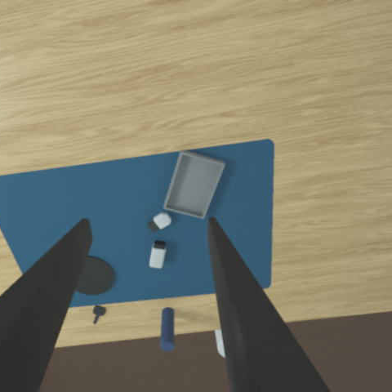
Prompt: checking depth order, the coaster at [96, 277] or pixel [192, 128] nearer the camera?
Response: Pixel [192, 128].

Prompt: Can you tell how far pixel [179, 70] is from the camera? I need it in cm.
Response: 37 centimetres.

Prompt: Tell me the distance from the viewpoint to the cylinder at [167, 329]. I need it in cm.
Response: 52 centimetres.

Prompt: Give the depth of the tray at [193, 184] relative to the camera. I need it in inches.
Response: 17 inches.

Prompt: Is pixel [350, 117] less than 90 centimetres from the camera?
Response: Yes.

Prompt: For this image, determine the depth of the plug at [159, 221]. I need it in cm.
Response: 46 centimetres.

